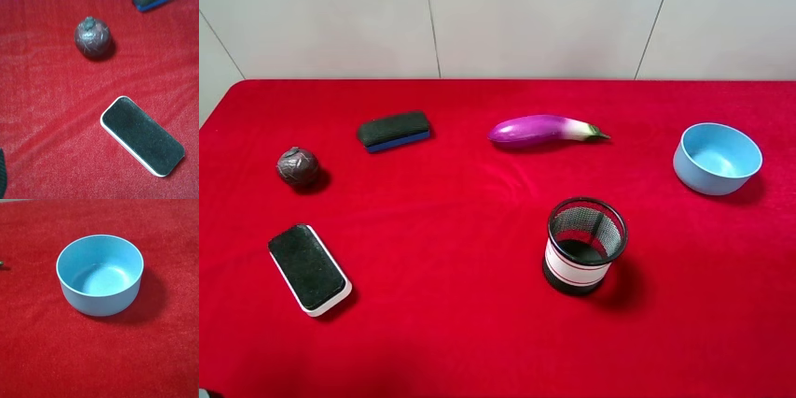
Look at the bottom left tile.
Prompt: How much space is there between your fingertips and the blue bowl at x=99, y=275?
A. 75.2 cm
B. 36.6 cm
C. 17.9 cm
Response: B

